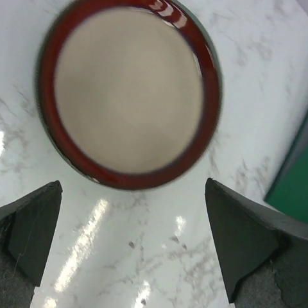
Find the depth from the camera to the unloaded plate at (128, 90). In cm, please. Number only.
25.7

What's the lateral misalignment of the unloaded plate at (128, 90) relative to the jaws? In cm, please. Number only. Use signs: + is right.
-0.5

